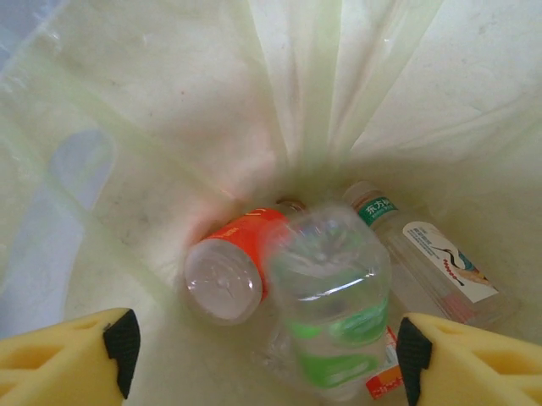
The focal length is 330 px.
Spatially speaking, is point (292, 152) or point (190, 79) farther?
point (292, 152)

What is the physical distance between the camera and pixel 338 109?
0.19m

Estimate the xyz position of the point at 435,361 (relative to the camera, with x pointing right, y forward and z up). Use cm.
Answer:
(3.9, 7.5, -3.6)

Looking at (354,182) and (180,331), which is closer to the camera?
(180,331)

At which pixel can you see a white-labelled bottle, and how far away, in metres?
(423, 254), 0.253 metres

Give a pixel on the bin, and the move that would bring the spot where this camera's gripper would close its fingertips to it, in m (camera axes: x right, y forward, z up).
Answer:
[102,127], offset (-0.065, 0.037, 0.065)

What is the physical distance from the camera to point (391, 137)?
0.20 m

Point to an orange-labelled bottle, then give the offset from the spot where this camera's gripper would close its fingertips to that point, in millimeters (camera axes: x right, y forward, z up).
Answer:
(229, 271), offset (-24, 129, -9)

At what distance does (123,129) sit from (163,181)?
0.133 ft

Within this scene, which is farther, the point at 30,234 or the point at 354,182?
the point at 354,182

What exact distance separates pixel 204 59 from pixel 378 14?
0.07 meters

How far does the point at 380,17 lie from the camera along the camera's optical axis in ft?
0.45

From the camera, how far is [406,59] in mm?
152

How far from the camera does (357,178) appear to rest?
306 millimetres

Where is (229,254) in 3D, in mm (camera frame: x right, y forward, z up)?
(-24, 221, -32)

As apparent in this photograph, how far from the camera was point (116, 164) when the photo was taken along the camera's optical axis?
144mm

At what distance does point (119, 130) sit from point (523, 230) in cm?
23.6

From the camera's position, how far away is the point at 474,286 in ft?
0.78

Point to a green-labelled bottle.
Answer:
(330, 313)

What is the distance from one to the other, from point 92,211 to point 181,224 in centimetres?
6.7

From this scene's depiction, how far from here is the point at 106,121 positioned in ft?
0.43
